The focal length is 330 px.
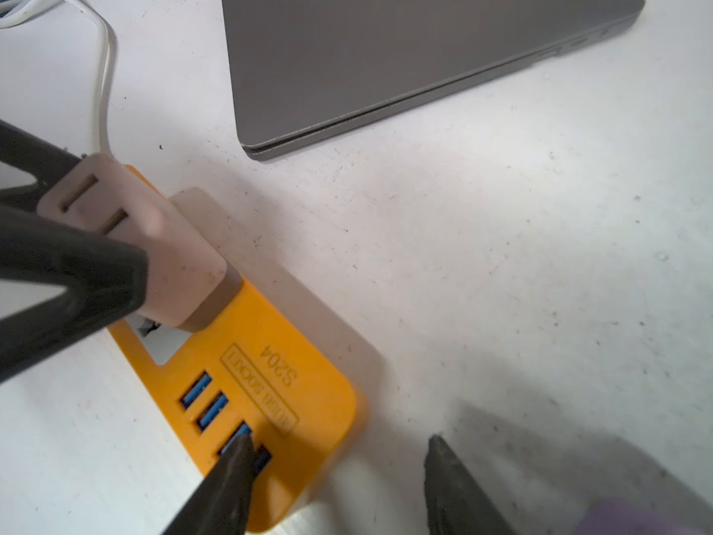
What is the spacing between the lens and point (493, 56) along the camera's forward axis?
0.17 m

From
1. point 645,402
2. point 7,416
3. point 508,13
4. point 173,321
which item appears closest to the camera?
point 173,321

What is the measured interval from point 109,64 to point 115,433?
245 millimetres

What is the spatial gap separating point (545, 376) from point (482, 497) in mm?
65

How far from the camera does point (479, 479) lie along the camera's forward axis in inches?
4.45

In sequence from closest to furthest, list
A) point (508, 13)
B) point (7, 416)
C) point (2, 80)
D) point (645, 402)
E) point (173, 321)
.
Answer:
1. point (173, 321)
2. point (645, 402)
3. point (7, 416)
4. point (508, 13)
5. point (2, 80)

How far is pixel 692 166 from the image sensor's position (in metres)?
0.15

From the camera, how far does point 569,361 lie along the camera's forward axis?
0.405ft

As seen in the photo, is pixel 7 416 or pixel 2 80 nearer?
pixel 7 416

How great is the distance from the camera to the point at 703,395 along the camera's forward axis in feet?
0.38

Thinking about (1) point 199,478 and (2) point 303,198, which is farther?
(2) point 303,198

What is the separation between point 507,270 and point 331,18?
6.79 inches

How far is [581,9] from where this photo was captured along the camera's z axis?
0.17 m

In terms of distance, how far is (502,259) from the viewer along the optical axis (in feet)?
0.46

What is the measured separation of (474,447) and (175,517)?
0.10m

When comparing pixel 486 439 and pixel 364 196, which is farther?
pixel 364 196

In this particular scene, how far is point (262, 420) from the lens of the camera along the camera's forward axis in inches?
3.82

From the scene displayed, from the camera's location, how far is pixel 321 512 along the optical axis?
11.4 cm

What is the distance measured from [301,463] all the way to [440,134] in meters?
0.15

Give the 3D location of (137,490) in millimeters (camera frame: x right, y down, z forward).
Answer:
(-86, 81, 121)

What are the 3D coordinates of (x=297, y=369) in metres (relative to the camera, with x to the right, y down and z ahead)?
(-0.019, 0.030, 0.101)

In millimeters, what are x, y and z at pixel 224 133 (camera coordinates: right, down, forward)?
(-78, -74, 187)

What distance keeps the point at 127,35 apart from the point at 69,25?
7.4cm
